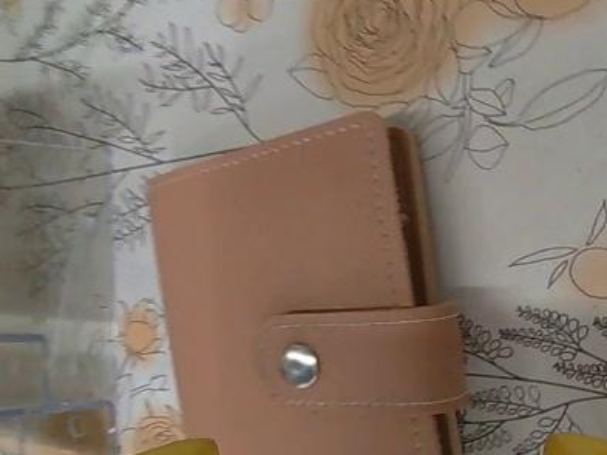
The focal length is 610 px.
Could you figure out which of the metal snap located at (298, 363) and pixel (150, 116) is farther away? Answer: pixel (150, 116)
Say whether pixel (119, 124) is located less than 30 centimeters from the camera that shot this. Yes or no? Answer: yes
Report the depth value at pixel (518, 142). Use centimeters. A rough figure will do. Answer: approx. 13 centimeters
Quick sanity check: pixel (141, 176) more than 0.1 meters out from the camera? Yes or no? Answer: yes
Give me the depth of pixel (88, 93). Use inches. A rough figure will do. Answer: approx. 8 inches
